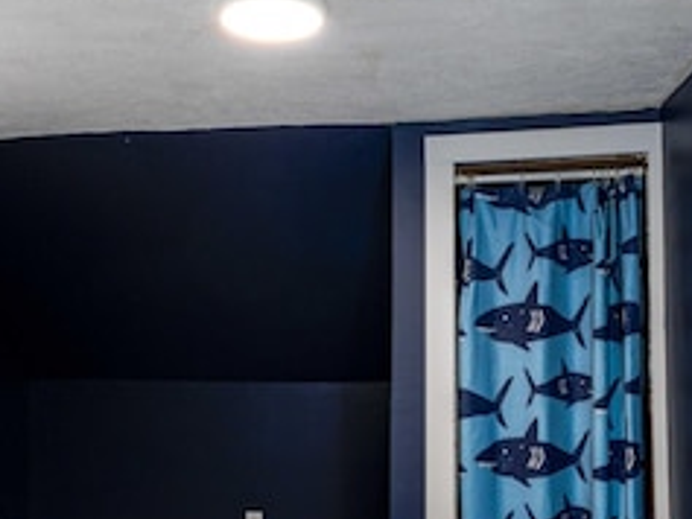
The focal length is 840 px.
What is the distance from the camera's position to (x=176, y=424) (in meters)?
4.13

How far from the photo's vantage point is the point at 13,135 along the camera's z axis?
3.19 meters

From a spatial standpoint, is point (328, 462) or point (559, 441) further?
point (328, 462)

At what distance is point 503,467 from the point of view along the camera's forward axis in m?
3.00

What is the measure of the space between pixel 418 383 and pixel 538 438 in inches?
18.1

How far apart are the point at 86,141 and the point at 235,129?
0.58 meters

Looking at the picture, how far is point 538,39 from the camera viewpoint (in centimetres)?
246

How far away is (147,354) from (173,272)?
1.92ft

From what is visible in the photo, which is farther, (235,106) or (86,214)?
(86,214)

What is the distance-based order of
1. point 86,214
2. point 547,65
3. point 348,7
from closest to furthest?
point 348,7
point 547,65
point 86,214

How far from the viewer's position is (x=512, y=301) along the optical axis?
10.1ft

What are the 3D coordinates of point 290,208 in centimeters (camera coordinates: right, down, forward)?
(-24, -18, 342)

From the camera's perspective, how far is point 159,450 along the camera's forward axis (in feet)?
13.5

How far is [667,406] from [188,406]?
7.37 feet

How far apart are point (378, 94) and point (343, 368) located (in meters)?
1.57

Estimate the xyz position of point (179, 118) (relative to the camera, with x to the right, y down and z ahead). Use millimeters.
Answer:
(-601, -482, 3035)

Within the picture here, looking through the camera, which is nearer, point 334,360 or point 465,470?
point 465,470

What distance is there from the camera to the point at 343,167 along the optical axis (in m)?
3.29

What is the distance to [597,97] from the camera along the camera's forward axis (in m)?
2.97

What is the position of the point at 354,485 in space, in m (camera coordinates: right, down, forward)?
(0.03, 1.11, 3.99)

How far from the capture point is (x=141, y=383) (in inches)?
164

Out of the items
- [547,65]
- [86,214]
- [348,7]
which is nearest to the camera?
[348,7]

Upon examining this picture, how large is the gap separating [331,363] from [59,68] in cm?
195
